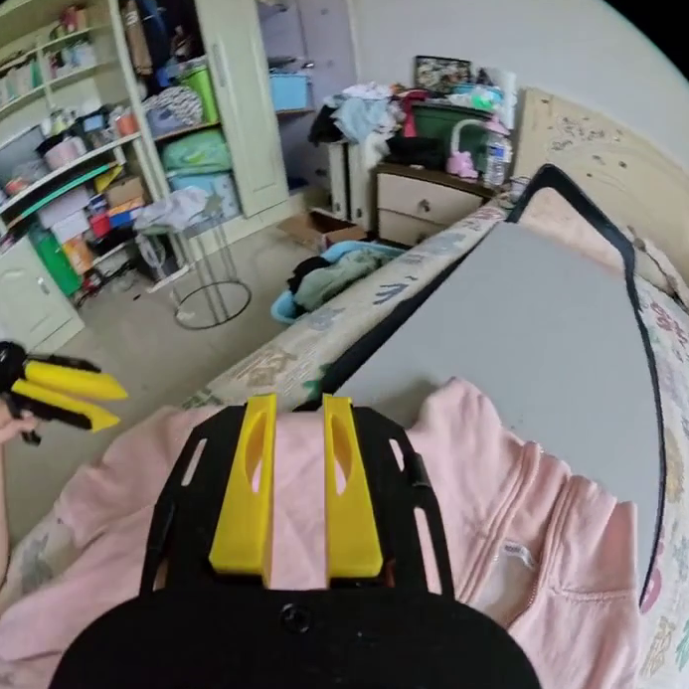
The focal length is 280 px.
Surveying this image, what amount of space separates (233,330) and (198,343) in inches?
6.74

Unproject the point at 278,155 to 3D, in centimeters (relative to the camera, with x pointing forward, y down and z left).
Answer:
(180.3, -139.3, 41.1)

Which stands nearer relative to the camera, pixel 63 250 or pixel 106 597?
pixel 106 597

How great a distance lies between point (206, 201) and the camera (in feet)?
2.933

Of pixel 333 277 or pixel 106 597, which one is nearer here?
pixel 106 597

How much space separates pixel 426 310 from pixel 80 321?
6.354 feet

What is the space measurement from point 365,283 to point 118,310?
166.2 centimetres

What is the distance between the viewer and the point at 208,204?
920 mm

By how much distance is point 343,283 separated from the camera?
0.838 meters

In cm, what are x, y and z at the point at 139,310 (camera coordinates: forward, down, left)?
(137.4, -25.2, 117.9)

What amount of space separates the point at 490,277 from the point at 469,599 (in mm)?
546

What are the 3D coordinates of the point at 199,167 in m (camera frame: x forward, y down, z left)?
(1.473, -1.172, 0.847)

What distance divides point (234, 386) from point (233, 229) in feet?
6.058

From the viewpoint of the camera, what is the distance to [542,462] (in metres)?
0.235

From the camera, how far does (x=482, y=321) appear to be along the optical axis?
428 millimetres

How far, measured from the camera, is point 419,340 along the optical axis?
15.25 inches

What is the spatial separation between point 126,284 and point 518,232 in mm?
2201

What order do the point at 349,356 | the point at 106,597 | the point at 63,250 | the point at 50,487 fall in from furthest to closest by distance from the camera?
the point at 63,250
the point at 50,487
the point at 349,356
the point at 106,597

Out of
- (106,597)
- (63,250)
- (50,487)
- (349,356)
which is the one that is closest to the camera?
(106,597)

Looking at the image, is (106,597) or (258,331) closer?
(106,597)

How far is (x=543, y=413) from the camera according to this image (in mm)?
303

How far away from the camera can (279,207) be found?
205.1 cm

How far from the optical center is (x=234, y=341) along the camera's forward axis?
3.821 feet
